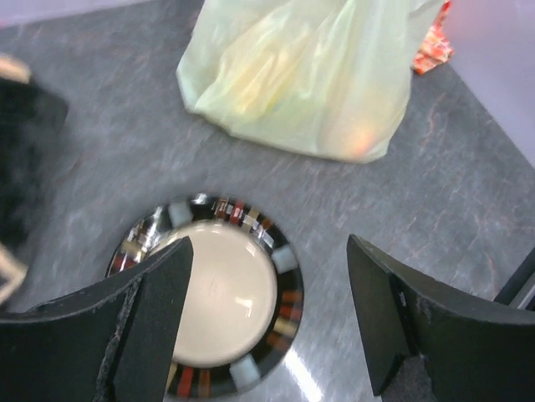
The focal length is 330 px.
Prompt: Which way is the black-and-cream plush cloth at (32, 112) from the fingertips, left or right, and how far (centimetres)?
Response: Left 23.6 cm

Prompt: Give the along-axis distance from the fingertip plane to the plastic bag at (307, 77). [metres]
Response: 0.278 m

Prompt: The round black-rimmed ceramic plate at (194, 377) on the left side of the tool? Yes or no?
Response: Yes

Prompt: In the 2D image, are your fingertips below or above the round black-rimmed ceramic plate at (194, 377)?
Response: Above

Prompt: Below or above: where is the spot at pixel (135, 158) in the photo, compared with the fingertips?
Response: Above

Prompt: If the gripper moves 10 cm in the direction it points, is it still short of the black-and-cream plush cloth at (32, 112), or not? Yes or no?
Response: Yes

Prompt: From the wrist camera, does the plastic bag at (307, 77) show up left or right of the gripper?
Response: Right

